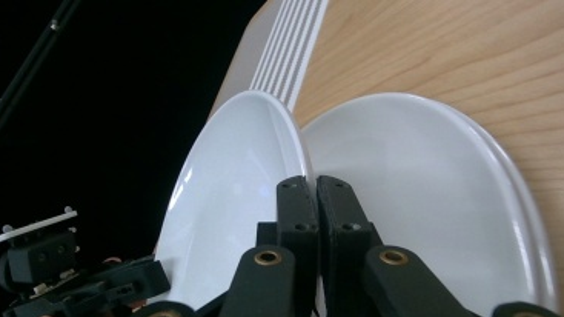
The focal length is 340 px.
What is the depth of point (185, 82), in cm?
114.6
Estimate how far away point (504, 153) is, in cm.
11.0
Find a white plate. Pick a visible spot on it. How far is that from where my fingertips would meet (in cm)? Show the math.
Where the fingertips would meet: pixel (310, 203), depth ≈ 11.2 cm
White plate: pixel (429, 173), depth ≈ 12.9 cm
Forward = object depth − fingertip depth = 12.9 − 11.2 = 1.7 cm
Right of the fingertips ≈ 4.7 cm
Down from the fingertips ≈ -1.1 cm
Straight-line distance = √(forward² + right² + down²) = √(1.7² + 4.7² + (-1.1)²) = 5.1 cm
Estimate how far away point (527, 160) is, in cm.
11.9
